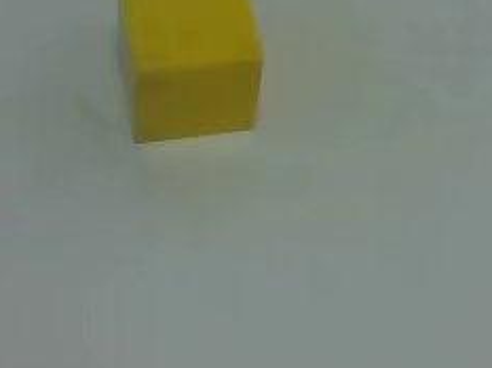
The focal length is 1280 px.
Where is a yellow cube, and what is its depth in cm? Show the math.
Position in the image: (188, 28)
Endpoints: (122, 59), (261, 45)
Apparent size = sqrt((261 - 122)^2 + (59 - 45)^2) = 140 px
Real size: about 4.1 cm
Distance = focal length * real size / apparent size = 1280 * 4.1 / 140 = 37.5 cm
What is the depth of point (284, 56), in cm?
42.8
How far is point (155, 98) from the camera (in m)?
0.385
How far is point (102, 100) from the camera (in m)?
0.411
